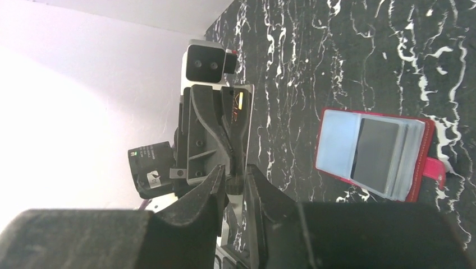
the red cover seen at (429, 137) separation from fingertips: 24.7 cm.
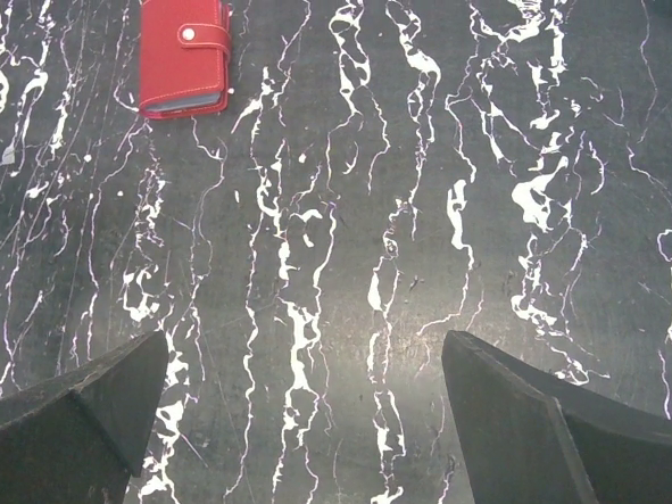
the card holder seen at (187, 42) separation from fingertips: 33.7 cm.
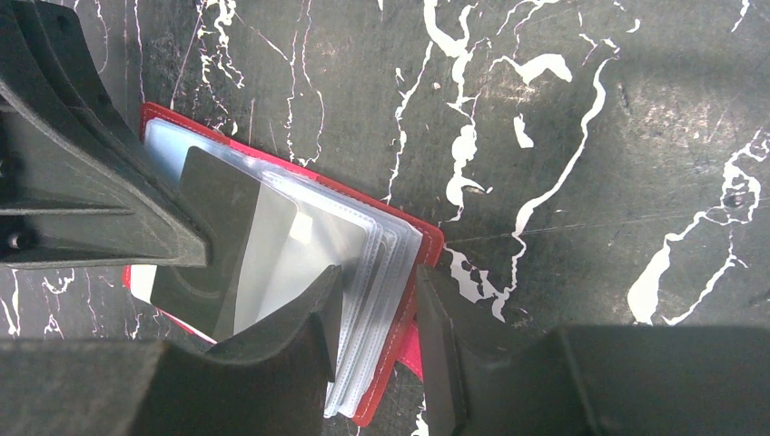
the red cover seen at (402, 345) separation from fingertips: 4.2 cm.
